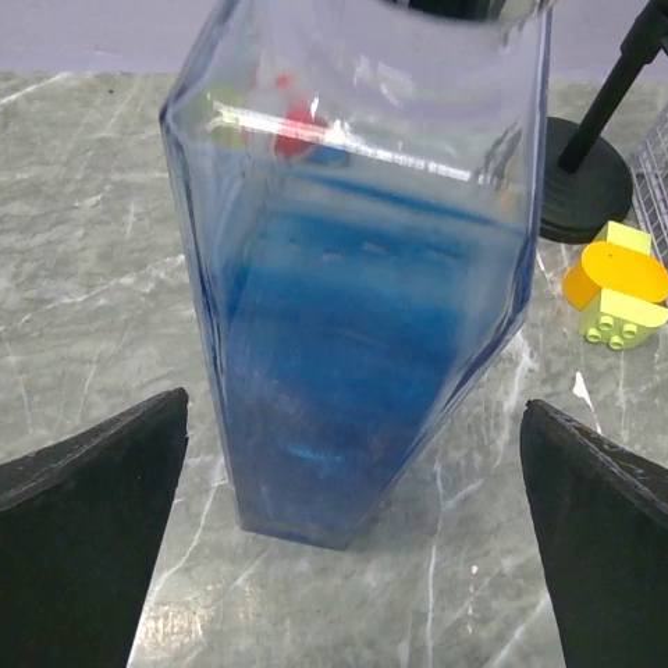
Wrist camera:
### Which side of the toy bricks at (618, 285), right or left in the camera view, faces away from the blue bottle at (359, 279)?
right

### In the camera image, if the gripper moves a little to the right, is it moving toward or away from the toy bricks at (618, 285)?
toward

### Does the blue bottle at (359, 279) fall short of being as far from the camera as the toy bricks at (618, 285)?
yes

### Which would a tape measure from the camera show a bigger reading for, the blue bottle at (359, 279) or the toy bricks at (618, 285)?
the toy bricks

